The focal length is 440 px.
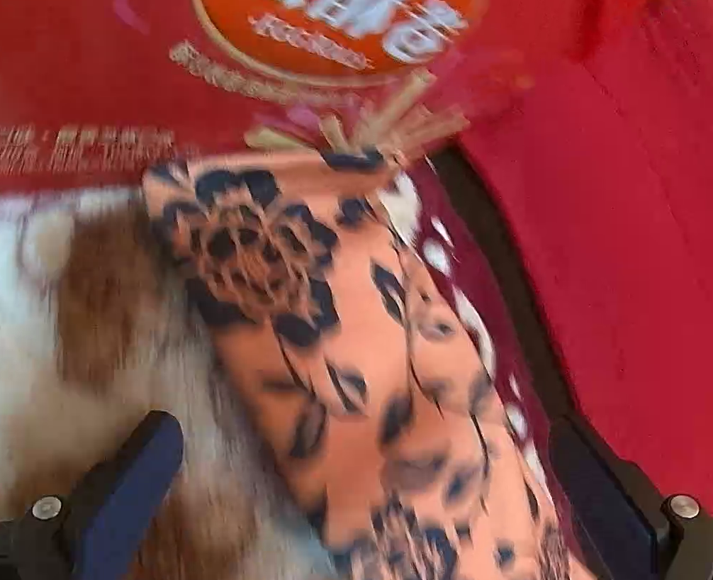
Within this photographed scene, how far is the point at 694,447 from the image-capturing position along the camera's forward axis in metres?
0.256

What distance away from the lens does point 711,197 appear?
0.232 metres

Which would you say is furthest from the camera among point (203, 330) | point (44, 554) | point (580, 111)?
point (580, 111)

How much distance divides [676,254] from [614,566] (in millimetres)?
258

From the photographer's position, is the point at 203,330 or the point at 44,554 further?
the point at 203,330

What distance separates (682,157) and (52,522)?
0.364m

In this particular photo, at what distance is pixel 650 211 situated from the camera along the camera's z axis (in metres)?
0.238

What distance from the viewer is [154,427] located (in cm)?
8.7

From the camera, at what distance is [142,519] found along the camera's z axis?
0.075m

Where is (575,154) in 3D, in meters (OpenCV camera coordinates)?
(0.132, -0.082, 0.229)

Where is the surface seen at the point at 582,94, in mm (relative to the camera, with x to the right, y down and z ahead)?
(144, -124, 229)

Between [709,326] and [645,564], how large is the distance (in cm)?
28.5

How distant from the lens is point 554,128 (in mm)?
226

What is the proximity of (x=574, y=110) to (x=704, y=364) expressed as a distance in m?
0.215

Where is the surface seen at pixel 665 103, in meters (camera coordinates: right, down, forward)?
(0.219, -0.131, 0.229)

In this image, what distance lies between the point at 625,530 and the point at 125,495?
0.101 meters

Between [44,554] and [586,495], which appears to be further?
[586,495]

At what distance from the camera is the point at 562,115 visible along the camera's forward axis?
0.226 m

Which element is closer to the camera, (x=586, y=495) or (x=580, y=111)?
(x=586, y=495)

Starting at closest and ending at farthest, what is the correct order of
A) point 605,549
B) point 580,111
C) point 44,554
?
1. point 44,554
2. point 605,549
3. point 580,111

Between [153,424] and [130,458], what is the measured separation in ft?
0.038

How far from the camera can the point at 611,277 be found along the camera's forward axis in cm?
23.3

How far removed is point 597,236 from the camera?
0.231m
